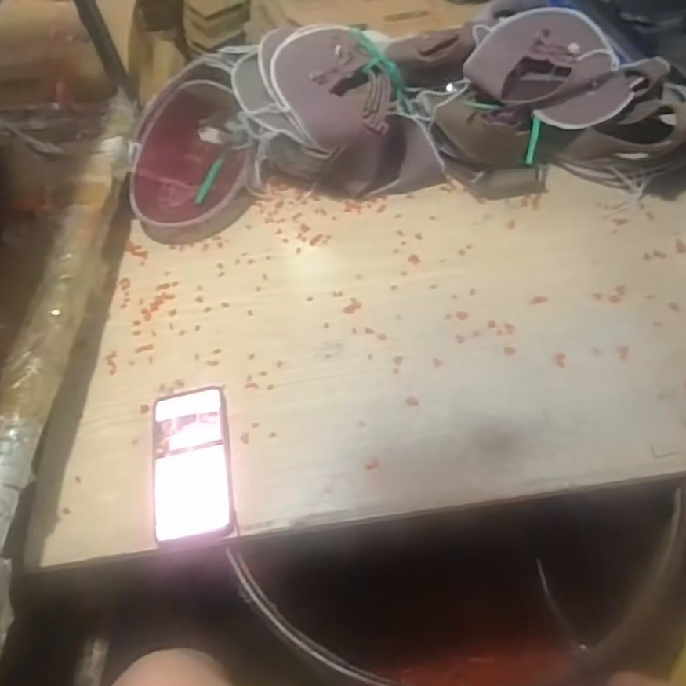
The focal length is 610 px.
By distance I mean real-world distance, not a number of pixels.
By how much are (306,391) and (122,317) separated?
0.887 feet

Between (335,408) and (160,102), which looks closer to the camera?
(335,408)

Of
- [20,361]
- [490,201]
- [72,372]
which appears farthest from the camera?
[490,201]

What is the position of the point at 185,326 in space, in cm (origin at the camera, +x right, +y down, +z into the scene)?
(-19.3, -2.0, 76.2)

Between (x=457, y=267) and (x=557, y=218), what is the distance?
0.527 ft

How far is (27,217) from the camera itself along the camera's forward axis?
758mm

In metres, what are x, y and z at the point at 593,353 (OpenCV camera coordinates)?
(0.279, 0.012, 0.675)

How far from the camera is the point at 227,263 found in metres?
0.815

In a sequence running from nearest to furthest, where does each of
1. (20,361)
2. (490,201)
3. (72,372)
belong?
(20,361)
(72,372)
(490,201)

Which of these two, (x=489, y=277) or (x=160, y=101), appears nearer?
(x=489, y=277)

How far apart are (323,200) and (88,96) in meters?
0.424

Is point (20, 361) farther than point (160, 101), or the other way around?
point (160, 101)

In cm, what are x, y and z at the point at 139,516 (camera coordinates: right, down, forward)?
(-20.4, 17.4, 62.5)

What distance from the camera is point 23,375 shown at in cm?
62.6

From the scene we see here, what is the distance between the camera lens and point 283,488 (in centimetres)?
62.4

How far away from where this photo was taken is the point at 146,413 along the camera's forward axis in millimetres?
696

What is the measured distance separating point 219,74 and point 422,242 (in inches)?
15.23

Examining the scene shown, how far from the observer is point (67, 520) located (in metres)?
0.636

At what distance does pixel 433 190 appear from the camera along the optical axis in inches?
33.47

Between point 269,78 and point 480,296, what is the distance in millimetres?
412

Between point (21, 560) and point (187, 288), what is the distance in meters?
0.358

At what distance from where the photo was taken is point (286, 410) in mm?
676

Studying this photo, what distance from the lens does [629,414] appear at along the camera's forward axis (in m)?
0.636
